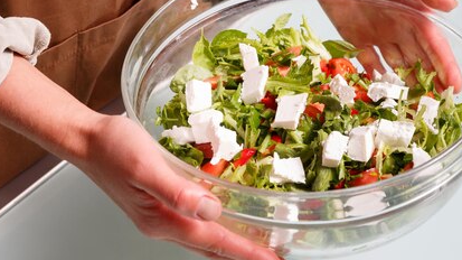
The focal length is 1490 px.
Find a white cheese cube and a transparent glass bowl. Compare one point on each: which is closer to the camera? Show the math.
White cheese cube: at (386, 91), depth ≈ 102.9 cm
Transparent glass bowl: at (364, 22), depth ≈ 114.0 cm
Comparison: 102.9 < 114.0
Closer to the camera: white cheese cube
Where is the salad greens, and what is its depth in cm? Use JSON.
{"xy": [318, 114], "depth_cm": 102.6}
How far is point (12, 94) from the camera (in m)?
1.000
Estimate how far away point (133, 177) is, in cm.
94.1
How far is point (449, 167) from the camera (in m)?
0.948
